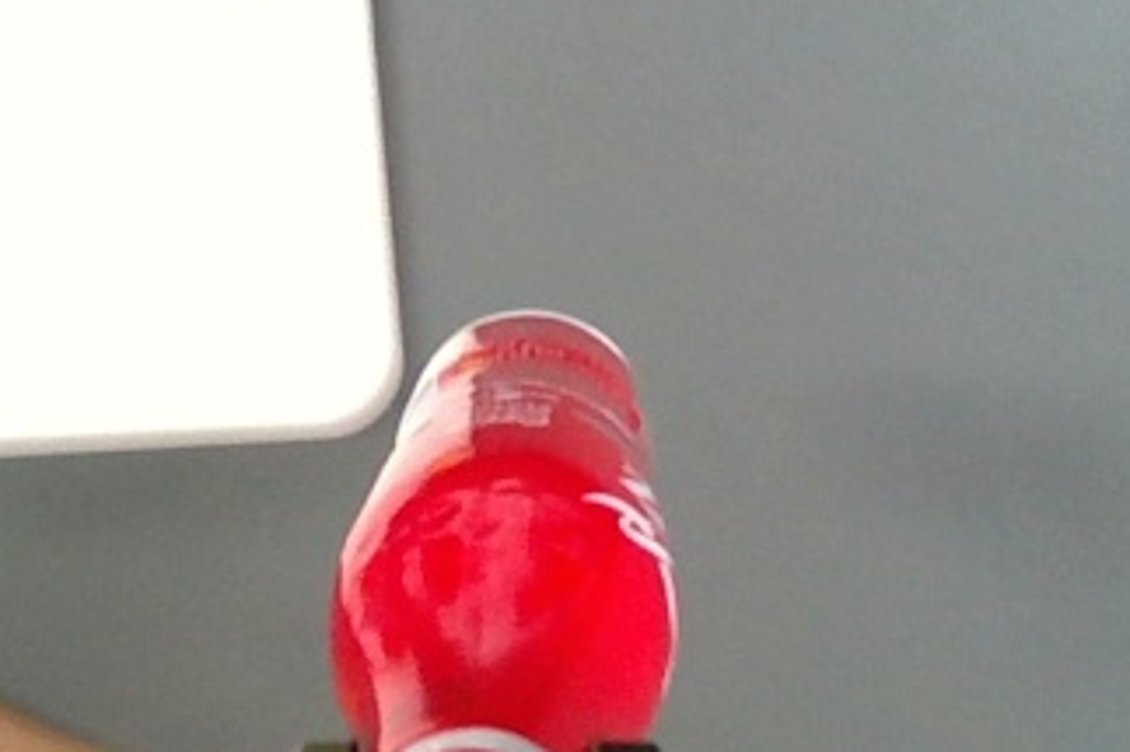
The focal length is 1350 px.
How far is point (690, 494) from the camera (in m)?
0.567
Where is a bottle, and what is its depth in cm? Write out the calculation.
Location: (502, 582)
Edge pixels: (339, 694), (661, 701)
Apparent size = sqrt((661 - 339)^2 + (701 - 694)^2) = 322 px
Physical size: about 4.1 cm
Depth = focal length * physical size / apparent size = 1350 * 4.1 / 322 = 17.2 cm
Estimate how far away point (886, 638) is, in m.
0.577
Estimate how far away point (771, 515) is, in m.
0.568
